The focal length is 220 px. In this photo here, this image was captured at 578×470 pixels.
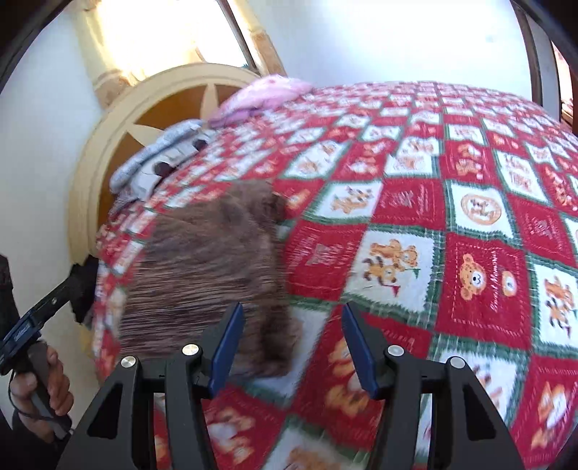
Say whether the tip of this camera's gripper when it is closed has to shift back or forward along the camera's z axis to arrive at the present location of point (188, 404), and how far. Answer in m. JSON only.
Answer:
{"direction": "back", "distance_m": 0.081}

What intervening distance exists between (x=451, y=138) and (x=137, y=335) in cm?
55.1

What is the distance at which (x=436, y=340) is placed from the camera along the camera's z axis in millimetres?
119

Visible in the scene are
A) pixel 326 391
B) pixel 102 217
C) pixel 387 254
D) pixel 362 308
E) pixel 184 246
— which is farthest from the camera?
pixel 102 217

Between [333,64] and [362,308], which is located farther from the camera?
[333,64]

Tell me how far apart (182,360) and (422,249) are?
0.192 m

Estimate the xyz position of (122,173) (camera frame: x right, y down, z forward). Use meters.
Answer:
(-0.661, -0.295, 0.643)

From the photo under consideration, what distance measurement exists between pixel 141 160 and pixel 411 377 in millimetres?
976

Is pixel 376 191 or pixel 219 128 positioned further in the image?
pixel 219 128

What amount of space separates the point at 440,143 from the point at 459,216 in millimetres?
207

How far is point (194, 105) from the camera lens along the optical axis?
107.2 centimetres

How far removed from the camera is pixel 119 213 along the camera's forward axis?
0.739 meters

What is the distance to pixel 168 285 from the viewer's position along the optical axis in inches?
7.96

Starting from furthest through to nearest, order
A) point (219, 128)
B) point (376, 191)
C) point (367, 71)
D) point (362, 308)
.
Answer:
point (367, 71) → point (219, 128) → point (376, 191) → point (362, 308)

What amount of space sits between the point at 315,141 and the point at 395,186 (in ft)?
0.859

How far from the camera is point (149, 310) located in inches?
7.27

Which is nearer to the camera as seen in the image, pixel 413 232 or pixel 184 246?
pixel 413 232

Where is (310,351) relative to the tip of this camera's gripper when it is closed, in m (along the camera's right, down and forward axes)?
(0.013, 0.040, 0.024)

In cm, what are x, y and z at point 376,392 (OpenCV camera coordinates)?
(2.9, 4.9, 6.0)

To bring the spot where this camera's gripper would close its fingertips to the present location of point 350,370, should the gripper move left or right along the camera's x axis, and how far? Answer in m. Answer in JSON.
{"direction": "right", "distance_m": 0.039}

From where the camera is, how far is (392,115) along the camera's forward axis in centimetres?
46.1

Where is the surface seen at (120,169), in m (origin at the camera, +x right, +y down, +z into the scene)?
(-0.684, -0.316, 0.648)

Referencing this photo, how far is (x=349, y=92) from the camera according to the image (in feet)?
2.816

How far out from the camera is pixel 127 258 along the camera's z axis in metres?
0.361

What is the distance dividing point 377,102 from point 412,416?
814 millimetres

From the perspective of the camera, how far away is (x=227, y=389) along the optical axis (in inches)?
6.23

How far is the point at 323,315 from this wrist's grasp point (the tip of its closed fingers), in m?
0.048
